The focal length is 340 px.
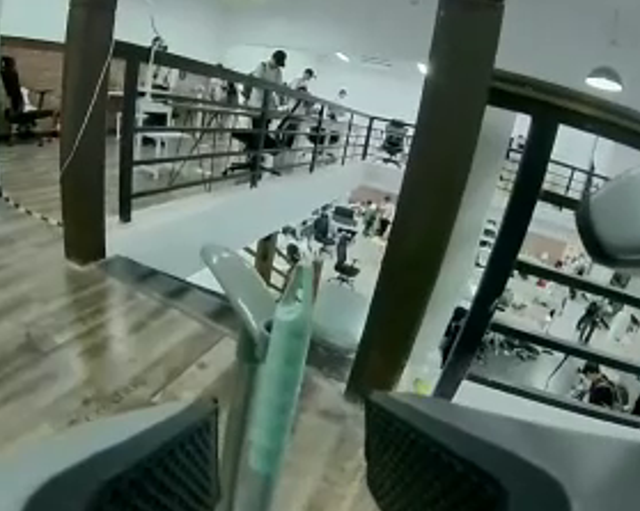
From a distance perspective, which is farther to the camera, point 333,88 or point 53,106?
point 333,88

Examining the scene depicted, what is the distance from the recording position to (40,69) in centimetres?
351.3

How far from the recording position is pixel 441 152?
74.1 cm

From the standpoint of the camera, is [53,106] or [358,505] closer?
[358,505]

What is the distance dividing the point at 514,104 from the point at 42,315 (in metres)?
1.594

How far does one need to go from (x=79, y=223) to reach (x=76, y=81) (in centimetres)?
62.2

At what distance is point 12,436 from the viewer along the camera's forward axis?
62.8cm

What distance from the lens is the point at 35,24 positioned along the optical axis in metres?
3.064

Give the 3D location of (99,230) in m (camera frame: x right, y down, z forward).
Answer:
(-1.021, -0.107, 1.425)

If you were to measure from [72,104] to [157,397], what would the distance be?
3.896ft

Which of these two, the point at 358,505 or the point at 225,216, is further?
the point at 225,216

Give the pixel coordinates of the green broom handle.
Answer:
(262, 386)

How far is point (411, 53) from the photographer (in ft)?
16.659

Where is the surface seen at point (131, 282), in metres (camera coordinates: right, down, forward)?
(-0.820, 0.131, 1.392)

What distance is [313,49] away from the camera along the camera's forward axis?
17.711 ft

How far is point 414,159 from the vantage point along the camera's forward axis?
76.4 centimetres

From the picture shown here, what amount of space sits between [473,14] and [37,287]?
5.666ft

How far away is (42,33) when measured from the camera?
3209 millimetres
